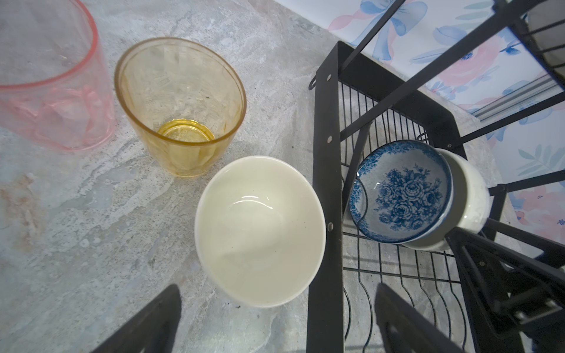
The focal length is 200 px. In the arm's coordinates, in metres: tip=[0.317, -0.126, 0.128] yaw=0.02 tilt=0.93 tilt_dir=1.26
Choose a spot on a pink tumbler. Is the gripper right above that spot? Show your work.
Pink tumbler: pixel (56, 87)
Spot straight below the gripper: (243, 286)
Offset right in the image ~ -0.120 m
Offset up in the image ~ 0.098 m
Image right, in the arm's axes = (cos(yaw), sin(yaw)) = (cos(0.02), sin(0.02)) = (1.000, 0.020)
Image up, in the arm's axes = (-sin(yaw), cos(yaw)) = (-0.020, 1.000)
Move = offset right * image right + offset up * image up = -0.120 * (1.000, 0.020) + 0.098 * (-0.020, 1.000) = (-0.122, 0.096) m
Target = tip + move = (0.317, -0.126) + (-0.122, 0.096) = (0.195, -0.030) m
Distance to move = sqrt((-0.122)**2 + 0.096**2) = 0.155 m
Lined up (within 0.02 m)? 0.155 >= 0.02, so no
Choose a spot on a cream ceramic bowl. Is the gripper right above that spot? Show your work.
Cream ceramic bowl: pixel (259, 224)
Spot straight below the gripper: (243, 286)
Offset right in the image ~ 0.030 m
Offset up in the image ~ 0.053 m
Image right, in the arm's axes = (cos(yaw), sin(yaw)) = (cos(0.02), sin(0.02)) = (1.000, 0.020)
Image up, in the arm's axes = (-sin(yaw), cos(yaw)) = (-0.020, 1.000)
Move = offset right * image right + offset up * image up = 0.030 * (1.000, 0.020) + 0.053 * (-0.020, 1.000) = (0.029, 0.054) m
Target = tip + move = (0.317, -0.126) + (0.029, 0.054) = (0.346, -0.072) m
Distance to move = sqrt(0.029**2 + 0.054**2) = 0.061 m
Lined up (within 0.02 m)? 0.061 >= 0.02, so no
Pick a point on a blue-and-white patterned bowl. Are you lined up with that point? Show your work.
Blue-and-white patterned bowl: pixel (405, 173)
Spot straight below the gripper: (243, 286)
Offset right in the image ~ 0.208 m
Offset up in the image ~ 0.119 m
Image right, in the arm's axes = (cos(yaw), sin(yaw)) = (cos(0.02), sin(0.02)) = (1.000, 0.020)
Image up, in the arm's axes = (-sin(yaw), cos(yaw)) = (-0.020, 1.000)
Move = offset right * image right + offset up * image up = 0.208 * (1.000, 0.020) + 0.119 * (-0.020, 1.000) = (0.206, 0.123) m
Target = tip + move = (0.317, -0.126) + (0.206, 0.123) = (0.523, -0.003) m
Distance to move = sqrt(0.206**2 + 0.123**2) = 0.240 m
Lined up (within 0.02 m)? 0.240 >= 0.02, so no
